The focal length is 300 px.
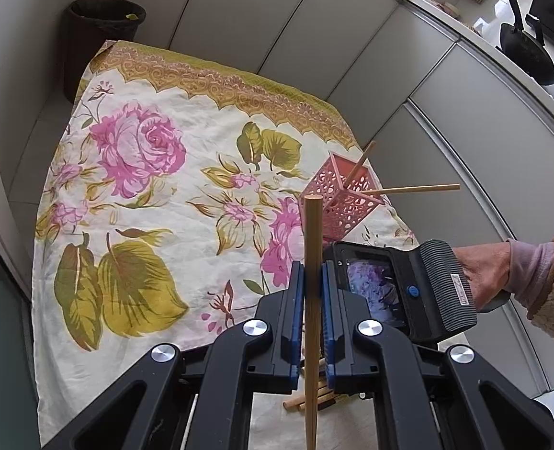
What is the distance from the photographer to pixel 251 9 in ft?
2.84

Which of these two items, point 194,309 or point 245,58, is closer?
point 194,309

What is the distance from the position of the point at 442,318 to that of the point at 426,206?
0.83 m

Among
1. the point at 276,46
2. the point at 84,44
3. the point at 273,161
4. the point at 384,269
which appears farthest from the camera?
the point at 276,46

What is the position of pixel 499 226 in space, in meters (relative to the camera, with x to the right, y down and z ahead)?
(0.647, 0.020, 0.688)

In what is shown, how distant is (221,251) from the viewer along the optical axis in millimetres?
338

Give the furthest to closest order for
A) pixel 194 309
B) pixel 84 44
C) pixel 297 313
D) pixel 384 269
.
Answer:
1. pixel 84 44
2. pixel 194 309
3. pixel 384 269
4. pixel 297 313

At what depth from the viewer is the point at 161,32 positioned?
33.22 inches

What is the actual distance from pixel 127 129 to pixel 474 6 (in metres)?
1.83

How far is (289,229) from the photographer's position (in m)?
0.41

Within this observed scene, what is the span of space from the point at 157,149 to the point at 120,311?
0.749 feet

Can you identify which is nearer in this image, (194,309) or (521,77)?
(194,309)

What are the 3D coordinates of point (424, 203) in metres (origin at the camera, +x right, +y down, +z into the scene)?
(0.504, -0.067, 0.924)

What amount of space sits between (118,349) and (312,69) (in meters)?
1.29

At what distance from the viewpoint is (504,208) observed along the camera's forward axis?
672mm

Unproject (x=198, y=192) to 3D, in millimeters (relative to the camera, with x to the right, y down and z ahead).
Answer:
(-101, -40, 369)

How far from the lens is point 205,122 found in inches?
17.76

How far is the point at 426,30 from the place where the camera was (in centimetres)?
84.8

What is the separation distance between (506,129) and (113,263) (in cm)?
97.6

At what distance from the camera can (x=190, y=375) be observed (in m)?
0.07

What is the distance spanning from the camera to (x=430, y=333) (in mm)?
187

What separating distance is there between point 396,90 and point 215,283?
105.0 centimetres

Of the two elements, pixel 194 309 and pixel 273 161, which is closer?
pixel 194 309
